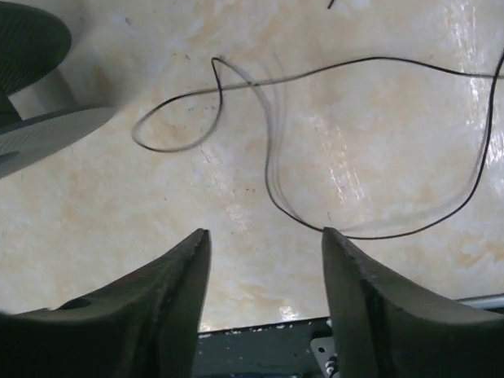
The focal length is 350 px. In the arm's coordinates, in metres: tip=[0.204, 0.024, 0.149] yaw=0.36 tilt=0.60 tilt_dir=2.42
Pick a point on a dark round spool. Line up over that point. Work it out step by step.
Dark round spool: pixel (0, 43)
Going straight down, the gripper lands at: (322, 154)
Gap right in the image ~ -0.205 m
Gap up in the image ~ 0.077 m
Image right, in the arm's axes = (cos(yaw), sin(yaw)) = (cos(0.36), sin(0.36)) = (0.936, 0.352)
Image up, in the arm's axes = (-sin(yaw), cos(yaw)) = (-0.352, 0.936)
Move = gap right * image right + gap up * image up = -0.205 * (0.936, 0.352) + 0.077 * (-0.352, 0.936) = (-0.219, 0.000) m
New position = tip + move = (0.204, 0.024) + (-0.219, 0.000) = (-0.015, 0.024) m
Distance to move = sqrt((-0.219)**2 + 0.000**2) = 0.219 m
Already lined up (within 0.02 m)? 0.219 >= 0.02, so no
